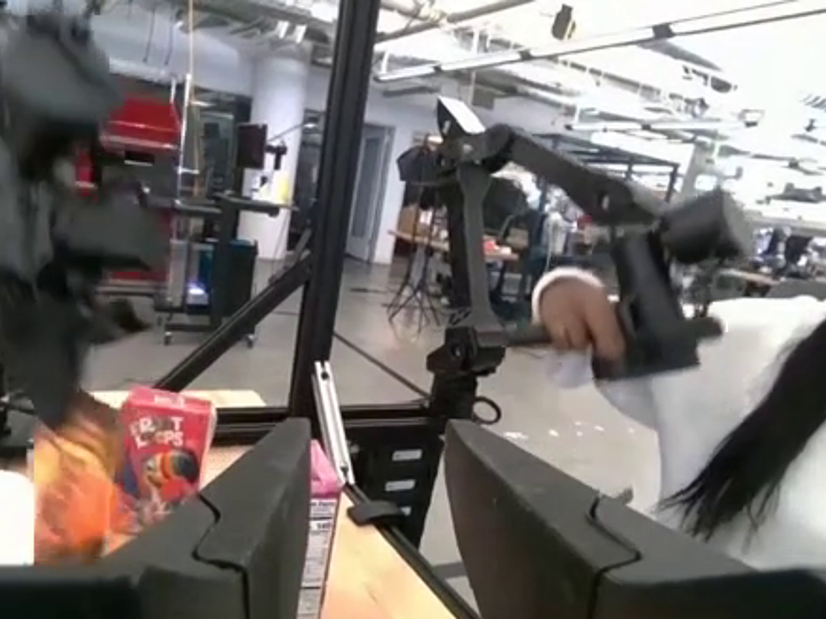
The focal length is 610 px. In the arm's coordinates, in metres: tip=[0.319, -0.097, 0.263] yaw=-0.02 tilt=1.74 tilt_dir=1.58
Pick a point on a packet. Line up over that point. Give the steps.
Packet: pixel (70, 495)
Where the gripper would land: below the picture
Gap right in the picture: about -0.153 m
Gap up in the picture: about 0.252 m
Picture right, in the arm's axes = (cos(yaw), sin(yaw)) = (cos(-0.02), sin(-0.02)) = (1.000, -0.020)
Picture up, in the arm's axes = (-sin(yaw), cos(yaw)) = (0.020, 1.000)
Move = gap right * picture right + gap up * picture up = -0.153 * (1.000, -0.020) + 0.252 * (0.020, 1.000) = (-0.148, 0.255) m
Goal = tip + move = (0.319, -0.097) + (-0.148, 0.255) = (0.171, 0.158) m
Distance to move = sqrt((-0.148)^2 + 0.255^2) = 0.295 m
Lined up to begin with (within 0.02 m)? 0.295 >= 0.02, so no
